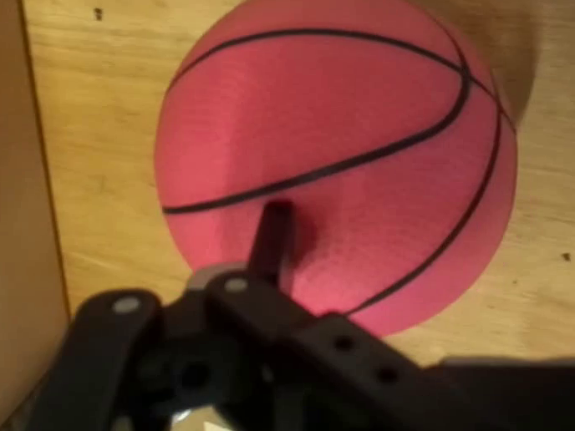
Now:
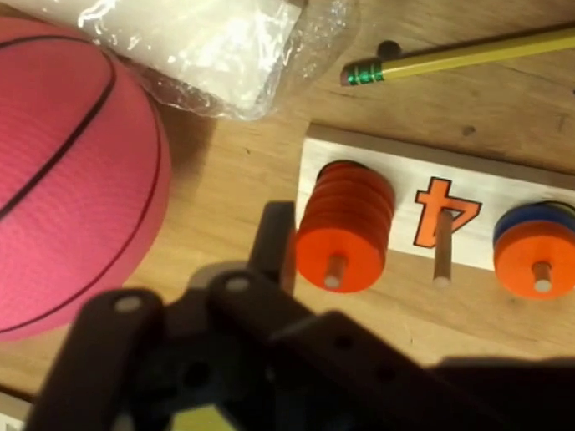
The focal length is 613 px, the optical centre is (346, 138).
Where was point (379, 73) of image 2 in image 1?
out of view
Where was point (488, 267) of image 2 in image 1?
out of view
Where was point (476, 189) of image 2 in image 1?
out of view
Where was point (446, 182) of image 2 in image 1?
out of view
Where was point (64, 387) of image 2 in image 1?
on the gripper
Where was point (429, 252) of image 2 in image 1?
out of view
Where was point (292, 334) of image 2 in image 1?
on the gripper
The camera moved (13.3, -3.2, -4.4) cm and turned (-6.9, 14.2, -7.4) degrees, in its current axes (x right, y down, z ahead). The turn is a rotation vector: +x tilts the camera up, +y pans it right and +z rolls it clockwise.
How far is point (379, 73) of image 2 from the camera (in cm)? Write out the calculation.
Same point in image 1: out of view, so can't triangulate
Depth by eye ≈ 24.5 cm
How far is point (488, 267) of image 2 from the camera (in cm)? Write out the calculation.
Same point in image 1: out of view, so can't triangulate
Depth by eye ≈ 29.0 cm
